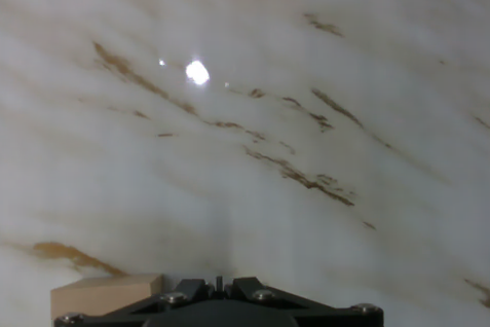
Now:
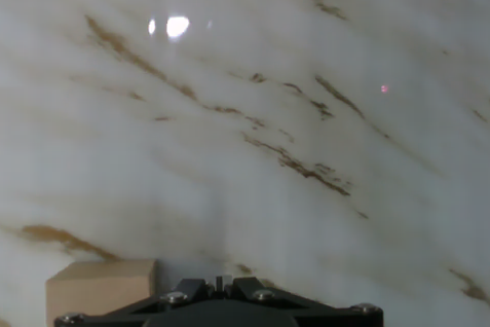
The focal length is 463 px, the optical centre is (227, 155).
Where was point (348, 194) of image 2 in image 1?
[352, 204]
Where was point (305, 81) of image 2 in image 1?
[303, 95]
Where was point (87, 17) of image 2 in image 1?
[95, 43]
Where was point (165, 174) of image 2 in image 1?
[169, 188]
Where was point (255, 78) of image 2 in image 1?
[254, 94]
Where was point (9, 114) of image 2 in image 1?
[21, 136]
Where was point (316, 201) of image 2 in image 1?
[320, 211]
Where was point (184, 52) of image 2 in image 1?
[185, 72]
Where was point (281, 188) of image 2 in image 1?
[284, 200]
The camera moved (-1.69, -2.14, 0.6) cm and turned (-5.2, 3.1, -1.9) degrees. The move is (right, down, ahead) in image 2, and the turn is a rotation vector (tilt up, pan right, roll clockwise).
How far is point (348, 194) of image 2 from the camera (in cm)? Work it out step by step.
In image 1: (352, 204)
Lens distortion: small
Corrected for the turn = (352, 204) rotated by (5.2, -3.1, 1.9) degrees = (324, 165)
Parallax in y = 165 - 194 = -29 px
Pixels from centre = 165 - 155 = 10 px
Depth = (focal length * move down - pixels from centre * move ahead) / parallax = (463 * (-2.14) - 10 * 0.6) / (-29) = (-990.82 - 6) / (-29) = -996.82 / (-29) = 34.4 cm
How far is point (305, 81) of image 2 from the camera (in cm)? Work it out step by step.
In image 1: (303, 95)
Lens distortion: small
Corrected for the turn = (303, 95) rotated by (5.2, -3.1, 1.9) degrees = (281, 54)
Parallax in y = 54 - 81 = -27 px
Pixels from centre = 54 - 155 = -101 px
Depth = (focal length * move down - pixels from centre * move ahead) / parallax = (463 * (-2.14) - (-101) * 0.6) / (-27) = (-990.82 - (-60.6)) / (-27) = -930.22 / (-27) = 34.5 cm
